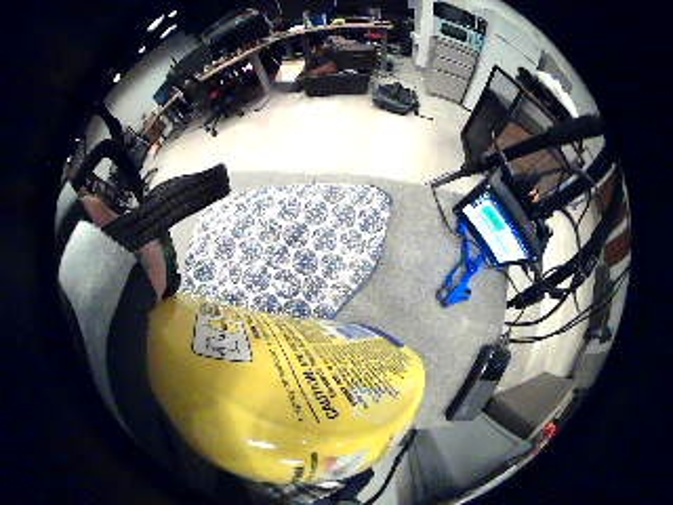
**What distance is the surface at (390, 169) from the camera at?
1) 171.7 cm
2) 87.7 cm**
2

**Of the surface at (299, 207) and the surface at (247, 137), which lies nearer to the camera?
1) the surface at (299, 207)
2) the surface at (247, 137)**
1

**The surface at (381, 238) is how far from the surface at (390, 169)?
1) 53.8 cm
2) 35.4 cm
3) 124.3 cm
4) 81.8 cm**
4

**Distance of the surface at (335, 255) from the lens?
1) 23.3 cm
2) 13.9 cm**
1

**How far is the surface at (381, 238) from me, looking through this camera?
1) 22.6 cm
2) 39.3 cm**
1

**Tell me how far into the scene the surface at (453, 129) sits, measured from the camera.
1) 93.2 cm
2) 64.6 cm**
1

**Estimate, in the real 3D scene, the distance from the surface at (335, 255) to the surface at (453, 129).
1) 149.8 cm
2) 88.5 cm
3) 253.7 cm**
1

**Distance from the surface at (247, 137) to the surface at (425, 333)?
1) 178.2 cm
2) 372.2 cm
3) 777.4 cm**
1

